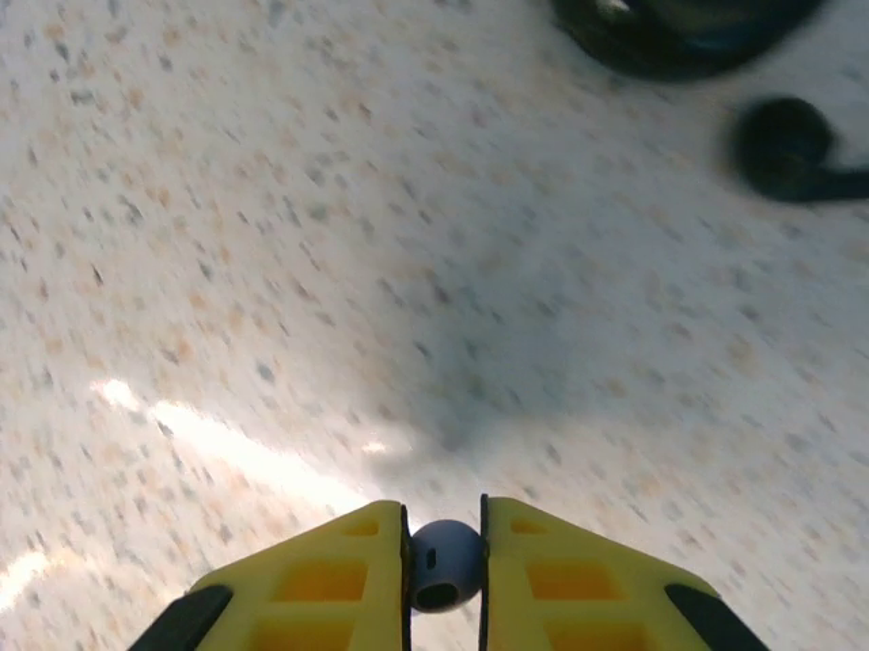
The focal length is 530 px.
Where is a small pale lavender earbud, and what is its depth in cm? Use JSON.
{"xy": [447, 563], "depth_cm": 8.9}
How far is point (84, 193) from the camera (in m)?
0.10
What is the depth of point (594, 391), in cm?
11.2
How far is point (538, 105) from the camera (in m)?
0.10
